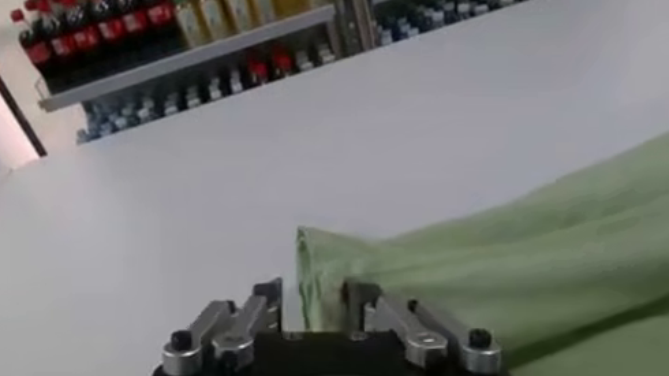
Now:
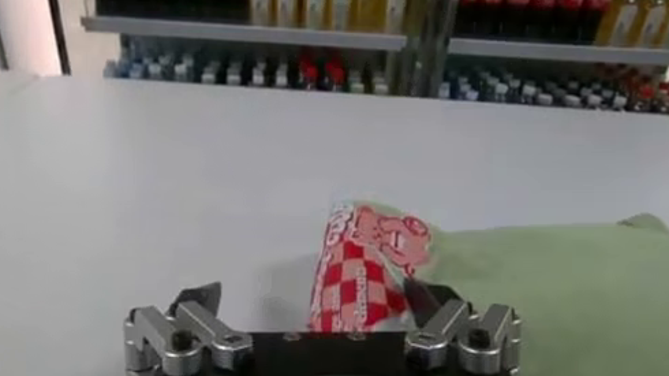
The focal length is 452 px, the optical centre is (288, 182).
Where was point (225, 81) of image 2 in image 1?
[187, 107]
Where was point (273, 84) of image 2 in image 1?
[230, 92]
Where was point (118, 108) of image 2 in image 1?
[90, 171]
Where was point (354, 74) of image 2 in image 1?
[301, 55]
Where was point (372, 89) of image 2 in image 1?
[320, 63]
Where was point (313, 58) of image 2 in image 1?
[260, 54]
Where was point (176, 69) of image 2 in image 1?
[140, 114]
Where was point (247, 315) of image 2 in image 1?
[231, 290]
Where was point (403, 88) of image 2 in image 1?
[350, 50]
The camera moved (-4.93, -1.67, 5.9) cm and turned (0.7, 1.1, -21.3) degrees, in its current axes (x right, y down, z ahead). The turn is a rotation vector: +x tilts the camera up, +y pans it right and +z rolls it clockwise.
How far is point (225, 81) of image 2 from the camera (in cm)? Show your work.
Match in image 1: (187, 107)
Lens distortion: small
Corrected for the turn = (187, 107) rotated by (-0.7, -1.1, 21.3) degrees = (212, 79)
Disparity in x = 212 - 225 = -13 px
Pixels from centre = 212 - 288 = -76 px
Depth = (focal length * move right - pixels from centre * move ahead) / disparity = (452 * (-4.93) - (-76) * 5.9) / (-13) = (-2228.36 - (-448.4)) / (-13) = -1779.96 / (-13) = 136.9 cm
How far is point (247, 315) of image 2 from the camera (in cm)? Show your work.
Match in image 1: (231, 290)
Lens distortion: small
Corrected for the turn = (231, 290) rotated by (-0.7, -1.1, 21.3) degrees = (186, 266)
Disparity in x = 186 - 247 = -61 px
Pixels from centre = 186 - 288 = -102 px
Depth = (focal length * move right - pixels from centre * move ahead) / disparity = (452 * (-4.93) - (-102) * 5.9) / (-61) = (-2228.36 - (-601.8)) / (-61) = -1626.56 / (-61) = 26.7 cm
